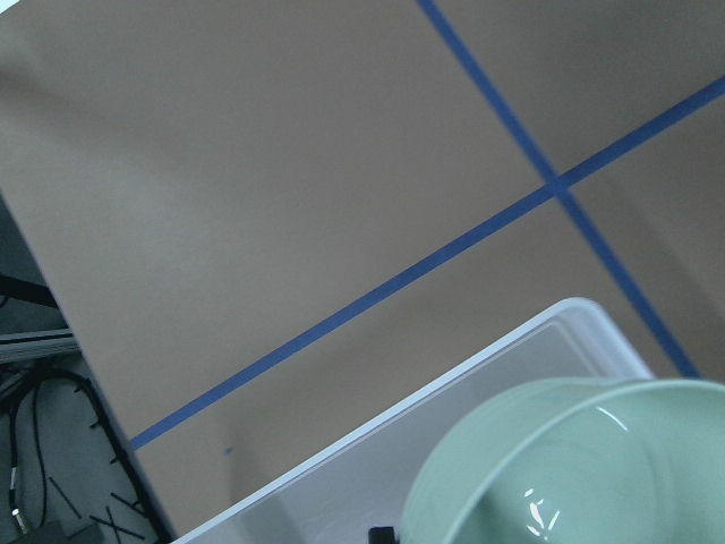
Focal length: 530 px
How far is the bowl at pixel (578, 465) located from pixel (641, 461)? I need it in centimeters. 2.2 centimetres.
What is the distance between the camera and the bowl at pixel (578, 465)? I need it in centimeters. 19.3 centimetres.
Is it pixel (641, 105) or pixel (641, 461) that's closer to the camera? Pixel (641, 461).
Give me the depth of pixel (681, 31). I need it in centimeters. 33.0 centimetres.
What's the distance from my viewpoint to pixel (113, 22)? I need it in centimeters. 43.9 centimetres.
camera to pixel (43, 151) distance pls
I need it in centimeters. 45.8 centimetres.
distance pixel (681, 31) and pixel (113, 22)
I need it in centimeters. 42.7 centimetres.
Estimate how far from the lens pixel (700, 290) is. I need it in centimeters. 32.8 centimetres.
